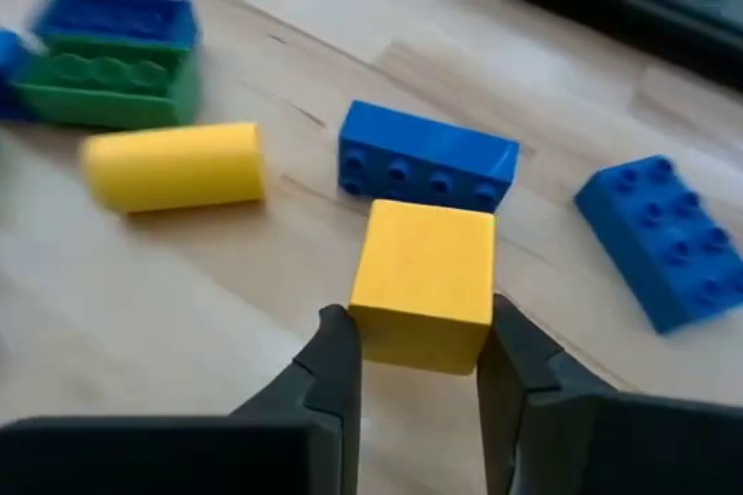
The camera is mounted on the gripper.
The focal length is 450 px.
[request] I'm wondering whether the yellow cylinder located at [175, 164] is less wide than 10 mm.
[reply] no
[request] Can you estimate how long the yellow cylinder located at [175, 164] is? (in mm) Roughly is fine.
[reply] The length of the yellow cylinder located at [175, 164] is about 64 mm.
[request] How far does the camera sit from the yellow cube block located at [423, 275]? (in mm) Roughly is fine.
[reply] The camera sees the yellow cube block located at [423, 275] at a depth of 97 mm.
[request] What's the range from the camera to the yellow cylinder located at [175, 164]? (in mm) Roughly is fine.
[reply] From the lens, the yellow cylinder located at [175, 164] is about 162 mm away.
